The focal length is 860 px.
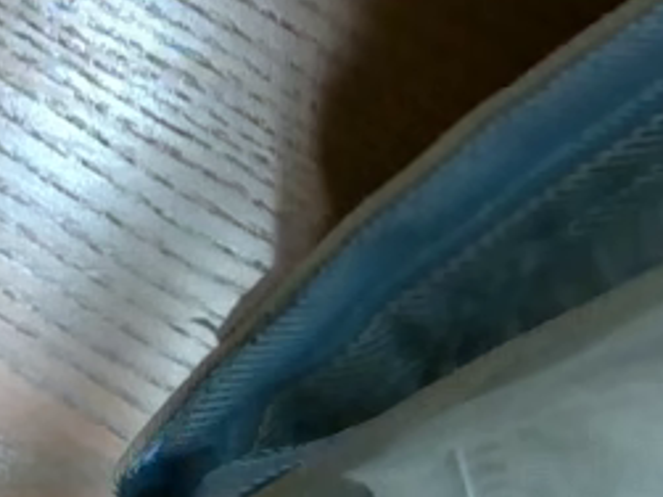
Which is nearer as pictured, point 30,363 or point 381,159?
point 381,159

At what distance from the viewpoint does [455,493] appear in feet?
0.540

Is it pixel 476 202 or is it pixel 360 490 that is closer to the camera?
pixel 476 202

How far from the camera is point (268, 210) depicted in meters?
0.142

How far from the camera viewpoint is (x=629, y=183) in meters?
0.133

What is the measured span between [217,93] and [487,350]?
0.198ft

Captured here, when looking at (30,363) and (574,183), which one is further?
(30,363)

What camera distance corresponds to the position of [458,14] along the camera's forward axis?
0.124 meters

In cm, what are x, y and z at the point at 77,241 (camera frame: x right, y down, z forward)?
(-4.5, -0.1, 14.6)

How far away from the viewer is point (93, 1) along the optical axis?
12.3 cm

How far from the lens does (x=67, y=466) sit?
0.580 feet

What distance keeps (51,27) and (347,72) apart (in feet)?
0.149

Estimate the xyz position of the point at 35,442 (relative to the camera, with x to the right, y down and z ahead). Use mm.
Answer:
(-62, 41, 173)

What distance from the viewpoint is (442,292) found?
0.136 meters

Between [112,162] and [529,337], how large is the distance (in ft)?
0.241

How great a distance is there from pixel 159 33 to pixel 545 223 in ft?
0.210

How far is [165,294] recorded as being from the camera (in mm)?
152

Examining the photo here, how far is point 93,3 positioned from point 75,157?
2.6 centimetres

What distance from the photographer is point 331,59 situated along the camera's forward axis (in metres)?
0.128

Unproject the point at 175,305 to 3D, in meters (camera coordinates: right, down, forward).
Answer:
(-0.028, 0.010, 0.153)
